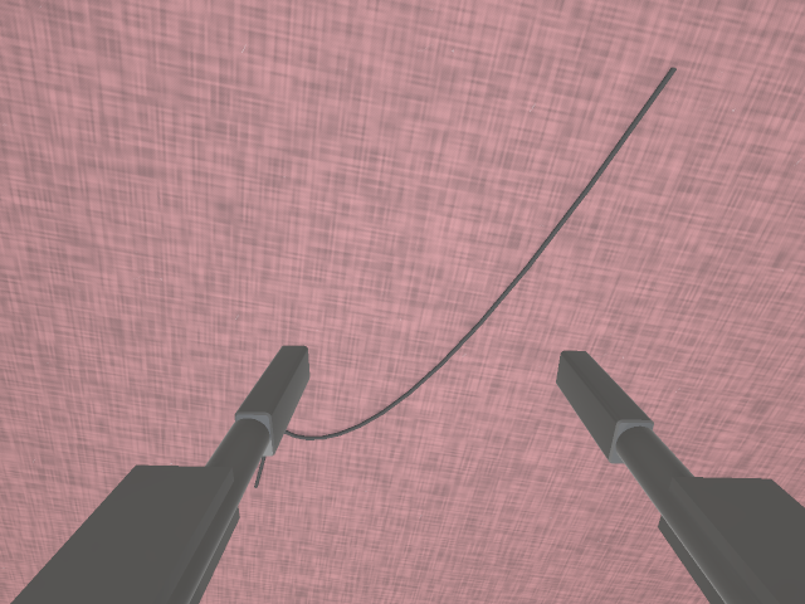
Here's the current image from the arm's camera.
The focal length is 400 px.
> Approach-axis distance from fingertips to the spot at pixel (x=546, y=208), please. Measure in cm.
23 centimeters
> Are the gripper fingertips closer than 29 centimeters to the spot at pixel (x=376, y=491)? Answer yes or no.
No
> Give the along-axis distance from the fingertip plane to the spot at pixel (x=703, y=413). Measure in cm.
24 centimeters
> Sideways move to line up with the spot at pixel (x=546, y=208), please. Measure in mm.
110 millimeters right
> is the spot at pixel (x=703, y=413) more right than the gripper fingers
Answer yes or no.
Yes
